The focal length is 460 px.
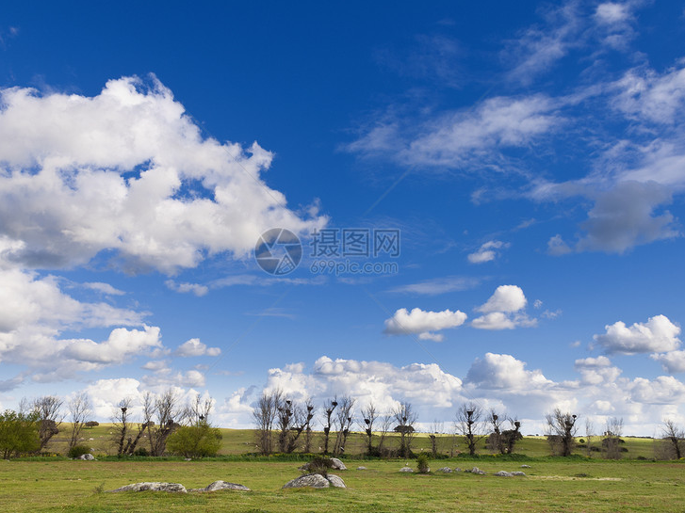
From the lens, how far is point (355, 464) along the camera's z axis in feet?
205

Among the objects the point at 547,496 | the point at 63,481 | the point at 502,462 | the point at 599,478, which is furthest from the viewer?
the point at 502,462

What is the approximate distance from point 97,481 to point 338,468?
22939 millimetres

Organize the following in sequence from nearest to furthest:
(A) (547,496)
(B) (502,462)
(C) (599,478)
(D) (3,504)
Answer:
1. (D) (3,504)
2. (A) (547,496)
3. (C) (599,478)
4. (B) (502,462)

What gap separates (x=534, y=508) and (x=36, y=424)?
7972 cm

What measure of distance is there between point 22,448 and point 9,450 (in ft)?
8.26

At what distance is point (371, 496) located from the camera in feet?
83.3

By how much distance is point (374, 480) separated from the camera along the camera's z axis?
3858 cm

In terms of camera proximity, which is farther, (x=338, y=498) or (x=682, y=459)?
(x=682, y=459)

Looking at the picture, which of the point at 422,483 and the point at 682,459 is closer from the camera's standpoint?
the point at 422,483

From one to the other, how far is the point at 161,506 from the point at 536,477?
37.5m

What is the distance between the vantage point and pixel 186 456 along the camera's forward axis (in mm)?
74124

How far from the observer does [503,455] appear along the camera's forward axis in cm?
7770

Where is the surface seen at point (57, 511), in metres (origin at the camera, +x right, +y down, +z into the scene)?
(-11.71, 10.52, 18.72)

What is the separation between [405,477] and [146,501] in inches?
1106

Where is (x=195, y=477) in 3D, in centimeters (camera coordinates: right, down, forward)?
(-1308, 1970, 4080)

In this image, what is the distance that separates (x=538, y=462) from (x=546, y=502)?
52.1 m

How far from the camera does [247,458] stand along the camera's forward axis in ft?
236

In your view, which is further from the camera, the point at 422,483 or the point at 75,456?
the point at 75,456

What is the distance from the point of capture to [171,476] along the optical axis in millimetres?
41255

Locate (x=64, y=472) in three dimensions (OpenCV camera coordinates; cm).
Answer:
(-2750, 2138, 4500)

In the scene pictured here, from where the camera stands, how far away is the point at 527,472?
53.0m

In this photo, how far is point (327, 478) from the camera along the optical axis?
2856cm
